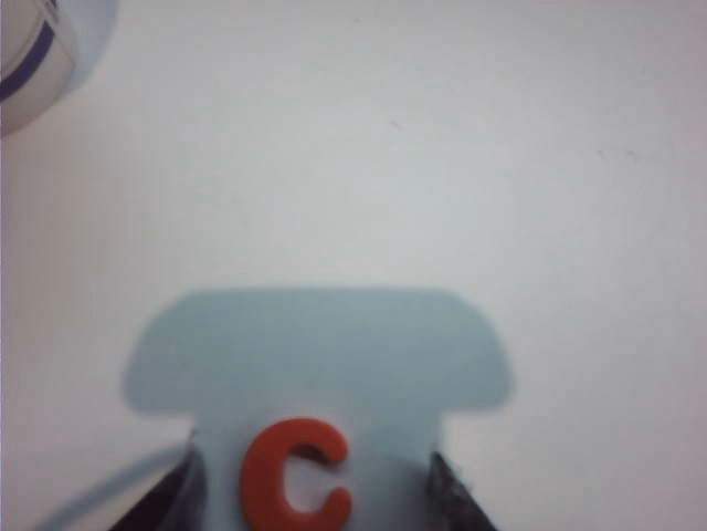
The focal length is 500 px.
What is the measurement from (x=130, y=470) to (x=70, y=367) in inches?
1.04

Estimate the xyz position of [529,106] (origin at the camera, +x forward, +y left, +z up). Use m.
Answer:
(0.132, -0.044, 0.041)

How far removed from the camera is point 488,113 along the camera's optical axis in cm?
13.1

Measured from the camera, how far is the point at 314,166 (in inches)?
4.96

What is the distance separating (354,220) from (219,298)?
37mm

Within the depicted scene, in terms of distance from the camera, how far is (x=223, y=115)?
0.130 meters

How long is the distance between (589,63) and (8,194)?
152 millimetres

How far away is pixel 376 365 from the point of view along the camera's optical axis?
11.3 cm

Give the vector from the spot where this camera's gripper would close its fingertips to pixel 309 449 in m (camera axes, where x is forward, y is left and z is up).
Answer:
(0.010, 0.002, -0.002)

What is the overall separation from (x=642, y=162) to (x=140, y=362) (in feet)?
0.427

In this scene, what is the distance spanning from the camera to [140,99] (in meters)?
0.131

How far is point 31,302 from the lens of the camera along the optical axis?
11.5 centimetres

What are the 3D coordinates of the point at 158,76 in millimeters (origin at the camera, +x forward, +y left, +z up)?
(132, 53, 49)

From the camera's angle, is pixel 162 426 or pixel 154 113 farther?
pixel 154 113

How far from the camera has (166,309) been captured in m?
0.115

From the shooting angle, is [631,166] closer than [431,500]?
No

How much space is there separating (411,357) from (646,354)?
5.3 centimetres

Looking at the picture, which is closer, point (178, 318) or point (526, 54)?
point (178, 318)

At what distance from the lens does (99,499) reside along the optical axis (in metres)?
0.104

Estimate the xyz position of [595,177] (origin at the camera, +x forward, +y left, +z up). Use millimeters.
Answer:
(126, -59, 22)

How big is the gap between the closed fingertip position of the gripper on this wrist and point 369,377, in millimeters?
23

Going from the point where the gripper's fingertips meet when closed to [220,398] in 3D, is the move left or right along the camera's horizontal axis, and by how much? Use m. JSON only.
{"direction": "left", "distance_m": 0.022}

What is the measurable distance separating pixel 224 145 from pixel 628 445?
0.382 ft

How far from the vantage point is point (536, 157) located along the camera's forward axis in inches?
5.02
